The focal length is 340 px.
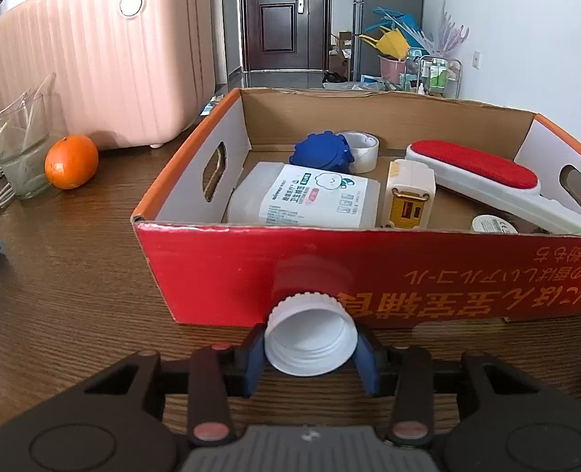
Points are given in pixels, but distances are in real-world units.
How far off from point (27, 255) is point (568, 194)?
1.648 ft

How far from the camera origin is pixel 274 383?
0.501ft

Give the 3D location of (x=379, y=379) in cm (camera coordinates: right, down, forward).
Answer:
(2.6, 4.3, 9.3)

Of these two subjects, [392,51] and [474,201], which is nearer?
[474,201]

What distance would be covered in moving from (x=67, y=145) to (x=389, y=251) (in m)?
0.34

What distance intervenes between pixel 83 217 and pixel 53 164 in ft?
0.27

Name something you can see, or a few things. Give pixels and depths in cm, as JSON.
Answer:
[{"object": "dark wooden table", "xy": [64, 273], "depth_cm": 21.9}]

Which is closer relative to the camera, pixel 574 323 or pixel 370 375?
pixel 370 375

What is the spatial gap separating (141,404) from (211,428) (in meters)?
0.02

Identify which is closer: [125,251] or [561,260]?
[561,260]

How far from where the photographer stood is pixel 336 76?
3547 millimetres

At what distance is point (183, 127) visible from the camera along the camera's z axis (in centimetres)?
36.9

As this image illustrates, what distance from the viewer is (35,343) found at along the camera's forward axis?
168 mm

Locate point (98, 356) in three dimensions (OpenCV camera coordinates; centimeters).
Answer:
(-11.1, 6.8, 16.5)

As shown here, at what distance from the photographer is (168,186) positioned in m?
0.17

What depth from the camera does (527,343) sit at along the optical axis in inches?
6.16

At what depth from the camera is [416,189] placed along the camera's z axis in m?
0.21

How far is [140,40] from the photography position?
0.29 m
